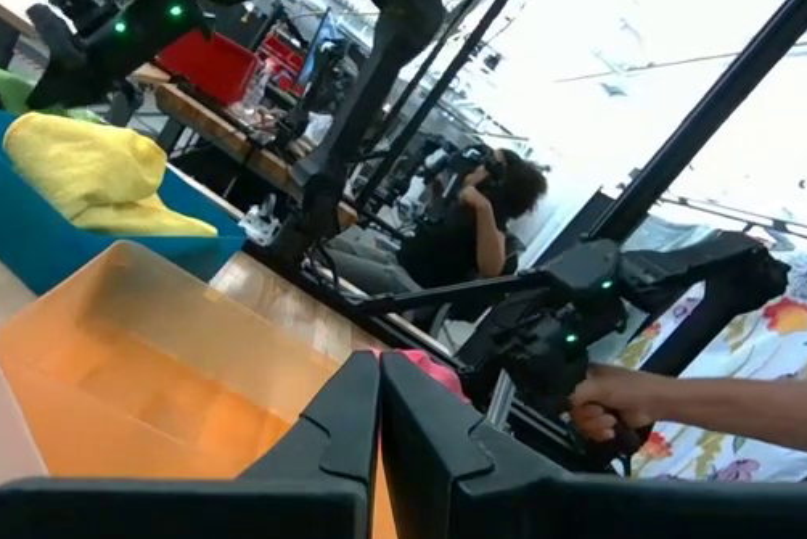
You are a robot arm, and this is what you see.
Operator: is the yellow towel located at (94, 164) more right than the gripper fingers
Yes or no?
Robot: No
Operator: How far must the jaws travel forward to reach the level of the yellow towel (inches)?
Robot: 13.4 inches
